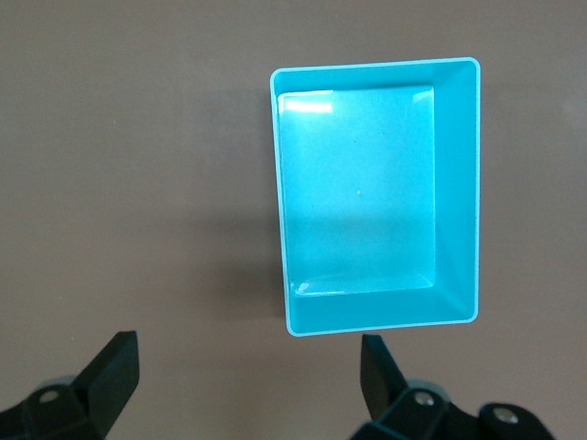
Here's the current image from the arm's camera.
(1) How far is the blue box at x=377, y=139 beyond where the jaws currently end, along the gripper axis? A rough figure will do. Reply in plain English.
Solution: Only counting the approach direction, the blue box at x=377, y=139 is forward of the fingertip plane by 39 centimeters.
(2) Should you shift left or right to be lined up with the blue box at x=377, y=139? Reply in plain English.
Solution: Relative to my fingers, the blue box at x=377, y=139 is on my right.
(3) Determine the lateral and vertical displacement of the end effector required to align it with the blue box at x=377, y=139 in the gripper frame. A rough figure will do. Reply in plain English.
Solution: The in-plane displacement from the gripper axis to the blue box at x=377, y=139 amounts to 15 centimeters to the right and 11 centimeters up.
